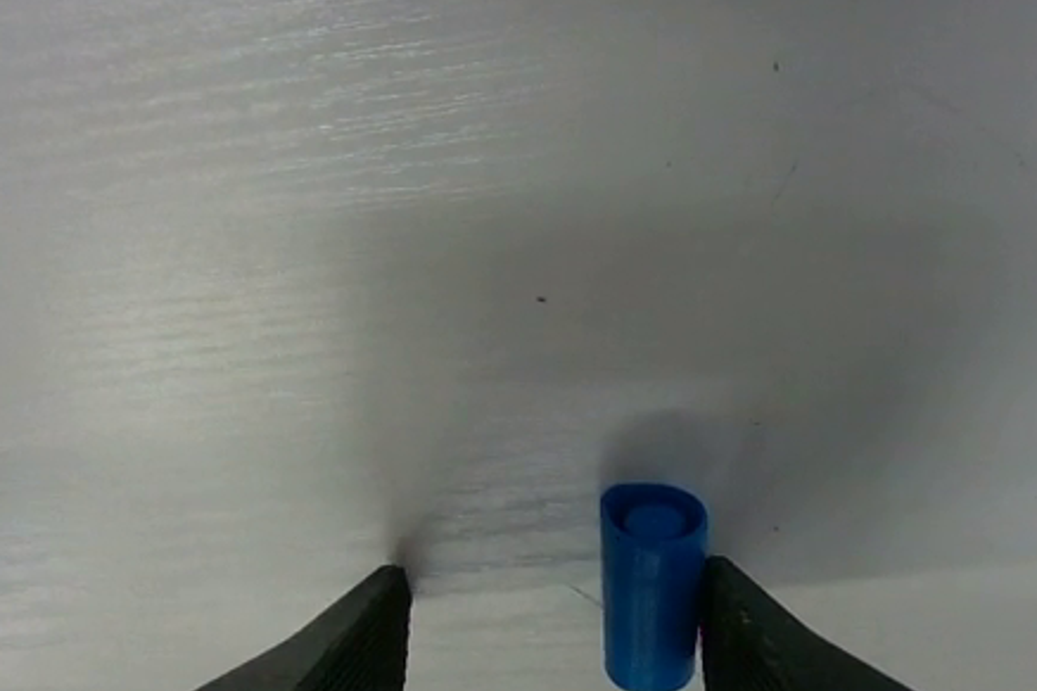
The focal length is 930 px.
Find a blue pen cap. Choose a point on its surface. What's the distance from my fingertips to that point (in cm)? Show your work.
Where the fingertips would meet: pixel (546, 581), depth ≈ 14.9 cm
Blue pen cap: pixel (653, 587), depth ≈ 13.5 cm
Forward = object depth − fingertip depth = 13.5 − 14.9 = -1.4 cm
Right of the fingertips ≈ 1.6 cm
Down from the fingertips ≈ -0.1 cm
Straight-line distance = √(forward² + right² + down²) = √((-1.4)² + 1.6² + (-0.1)²) = 2.1 cm
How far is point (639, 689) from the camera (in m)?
0.147
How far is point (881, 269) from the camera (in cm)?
12.5
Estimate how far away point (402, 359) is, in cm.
13.2
